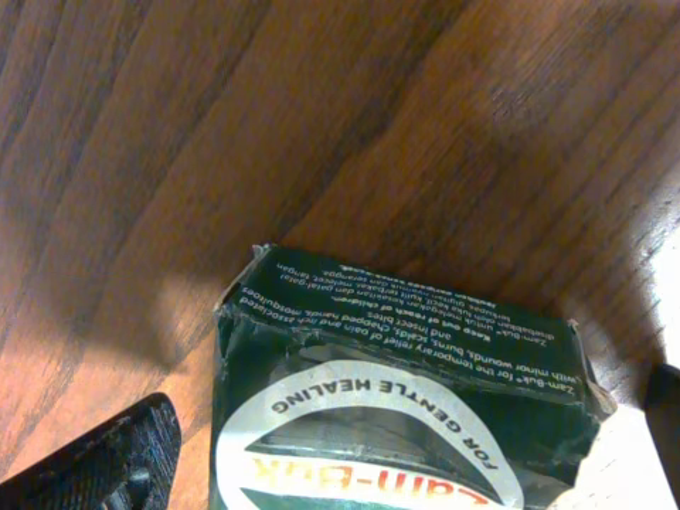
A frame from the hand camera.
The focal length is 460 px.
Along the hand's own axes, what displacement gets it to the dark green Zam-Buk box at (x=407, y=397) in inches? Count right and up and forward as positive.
0.1, 0.8, -0.6

